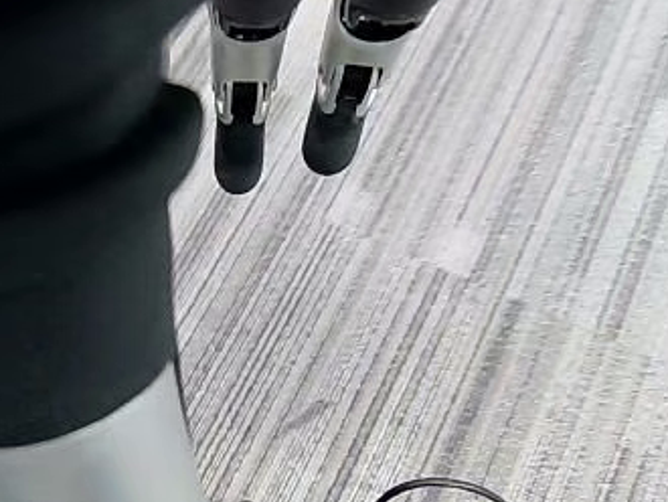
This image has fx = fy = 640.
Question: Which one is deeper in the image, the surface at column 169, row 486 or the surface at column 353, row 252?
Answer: The surface at column 353, row 252

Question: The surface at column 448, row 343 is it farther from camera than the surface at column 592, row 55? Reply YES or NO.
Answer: NO

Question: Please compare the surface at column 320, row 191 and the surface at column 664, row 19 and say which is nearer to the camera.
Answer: The surface at column 320, row 191

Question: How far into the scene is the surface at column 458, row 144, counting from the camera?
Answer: 70.4 cm

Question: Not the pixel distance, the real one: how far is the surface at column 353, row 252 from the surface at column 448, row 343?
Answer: 12.0 cm

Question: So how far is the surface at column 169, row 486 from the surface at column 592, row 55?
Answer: 77.1 cm

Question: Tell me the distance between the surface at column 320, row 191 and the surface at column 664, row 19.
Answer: 41.0 cm

